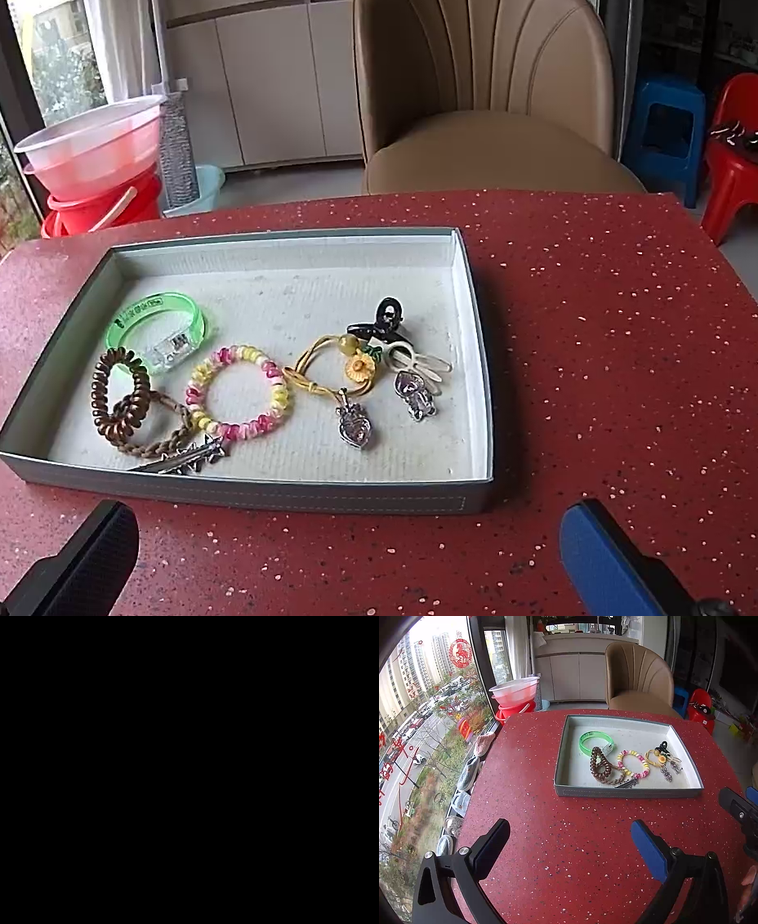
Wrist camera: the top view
For this photo, is the blue stool seen at (664, 124) or the tan chair seen at (485, 74) closer to the camera? Answer: The tan chair
Which is at less depth: the grey tray seen at (280, 495) or the red stool seen at (757, 192)? Answer: The grey tray
closer one? point (3, 263) / the silver clip seen at (186, 458) Answer: The silver clip seen at (186, 458)
does point (139, 195) exceed 90 in in distance from the camera
Yes or no? Answer: No
Point (412, 423) — depth? Answer: 11.1 in
Is the distance from the camera to point (482, 20) greater than the distance to point (490, 194)? Yes or no? Answer: Yes
Of point (304, 43) and point (603, 174), which lies nearer to the camera? Answer: Point (603, 174)
